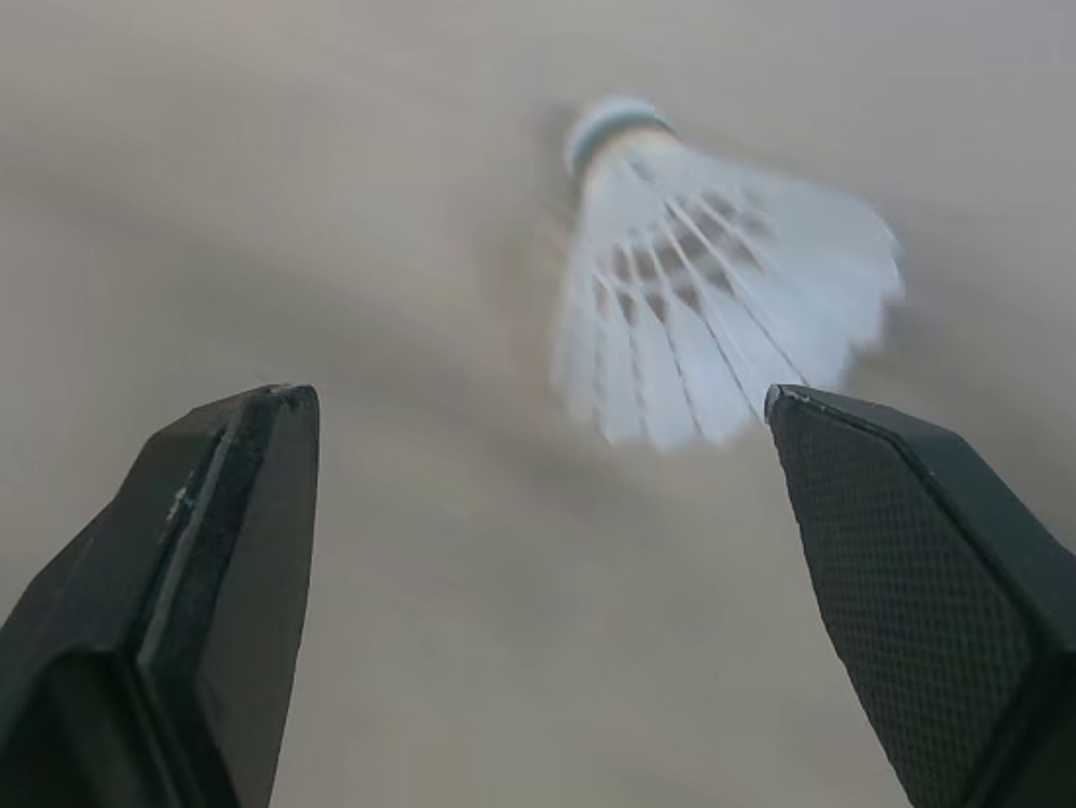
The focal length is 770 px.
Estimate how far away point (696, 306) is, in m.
0.160
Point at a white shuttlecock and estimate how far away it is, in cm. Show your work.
Pixel: (726, 279)
Edges: (572, 246), (845, 371)
Size in pixels = sqrt((845 - 572)^2 + (371 - 246)^2) = 300 px
Actual size ≈ 6.4 cm
Depth = focal length * actual size / size in pixels = 770 * 6.4 / 300 = 16.4 cm
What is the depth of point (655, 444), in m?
0.146
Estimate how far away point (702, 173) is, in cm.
17.3
